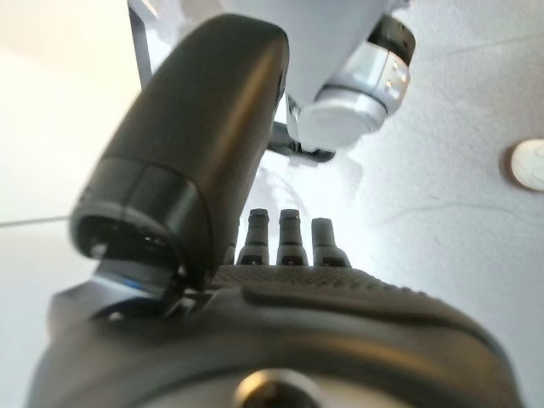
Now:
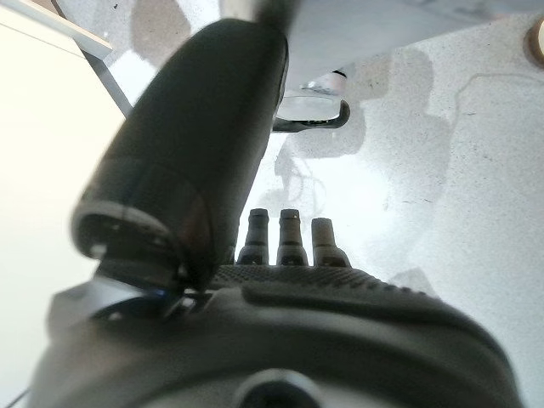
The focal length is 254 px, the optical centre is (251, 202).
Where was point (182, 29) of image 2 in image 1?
hidden
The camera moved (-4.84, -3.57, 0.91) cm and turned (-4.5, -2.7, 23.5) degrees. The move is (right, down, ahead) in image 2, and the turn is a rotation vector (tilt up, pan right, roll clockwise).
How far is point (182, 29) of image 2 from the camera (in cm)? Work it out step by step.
Match in image 1: hidden, so can't triangulate
Depth by eye: about 73.2 cm
